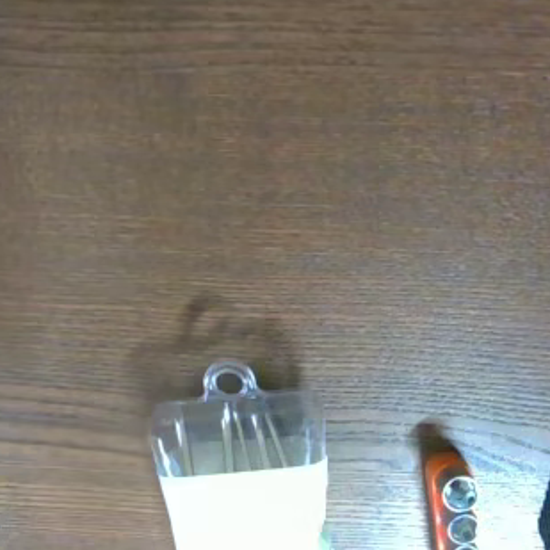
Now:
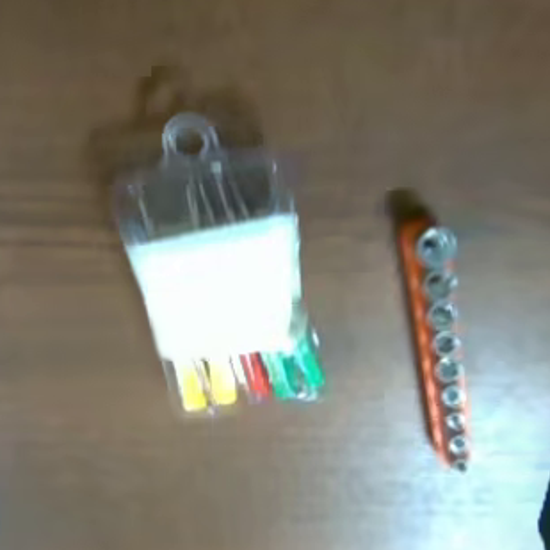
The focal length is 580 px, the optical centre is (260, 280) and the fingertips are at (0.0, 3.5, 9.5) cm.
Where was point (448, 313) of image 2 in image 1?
out of view
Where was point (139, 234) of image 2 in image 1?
[174, 466]
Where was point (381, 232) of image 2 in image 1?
[408, 461]
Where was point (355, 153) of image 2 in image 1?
[386, 387]
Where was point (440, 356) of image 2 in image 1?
out of view
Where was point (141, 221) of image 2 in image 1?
[177, 453]
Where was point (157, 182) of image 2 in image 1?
[196, 418]
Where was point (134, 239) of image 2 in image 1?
[168, 469]
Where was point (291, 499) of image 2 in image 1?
out of view
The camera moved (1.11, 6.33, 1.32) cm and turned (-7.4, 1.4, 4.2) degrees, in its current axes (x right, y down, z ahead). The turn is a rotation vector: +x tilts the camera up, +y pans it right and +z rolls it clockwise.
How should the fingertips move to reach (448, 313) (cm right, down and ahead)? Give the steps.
Same point in image 1: out of view, so can't triangulate
Depth ~ 25.0 cm
Right of the camera = (x - centre x) * depth / focal length = (448 - 260) * 25.0 / 580 = 8.1 cm
Down from the camera = (y - centre y) * depth / focal length = (313 - 280) * 25.0 / 580 = 1.4 cm
Offset = (right, down, depth) - fingertips = (8.1, 1.4, 25.0) - (0.0, 3.5, 9.5) = (8.1, -2.1, 15.5) cm
Is that point where the fingertips would close? no
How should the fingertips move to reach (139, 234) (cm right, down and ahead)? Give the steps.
Same point in image 1: (174, 466)
Lens distortion: small
Corrected for the turn = (174, 466) rotated by (7.4, -1.4, -4.2) degrees = (173, 393)
Shift in y = 393 - 234 = 159 px
Pixels from centre = 393 - 280 = 113 px
Depth = (focal length * move down - pixels from centre * move ahead) / shift = (580 * 6.33 - 113 * 1.32) / 159 = (3671.4 - 149.16) / 159 = 3522.24 / 159 = 22.2 cm
Right of the camera = (x - centre x) * depth / focal length = (139 - 260) * 22.2 / 580 = -4.6 cm
Down from the camera = (y - centre y) * depth / focal length = (234 - 280) * 22.2 / 580 = -1.8 cm
Offset = (right, down, depth) - fingertips = (-4.6, -1.8, 22.2) - (0.0, 3.5, 9.5) = (-4.6, -5.3, 12.7) cm
Is that point where the fingertips would close? no
